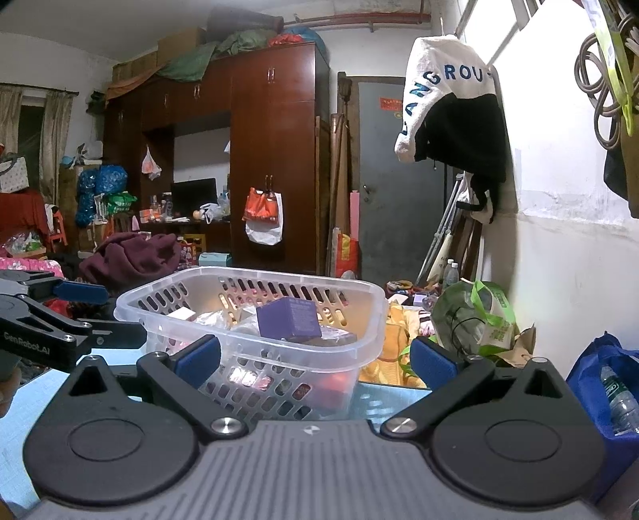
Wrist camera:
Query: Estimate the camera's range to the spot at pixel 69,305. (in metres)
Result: 0.845 metres
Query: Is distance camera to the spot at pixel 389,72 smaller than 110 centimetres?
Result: no
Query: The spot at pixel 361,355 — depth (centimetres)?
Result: 21.8 centimetres
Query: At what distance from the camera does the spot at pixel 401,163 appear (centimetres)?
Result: 248.2 centimetres
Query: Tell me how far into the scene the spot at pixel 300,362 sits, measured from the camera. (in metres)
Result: 0.213 metres
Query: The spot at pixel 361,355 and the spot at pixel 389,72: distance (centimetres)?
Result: 310.2 centimetres
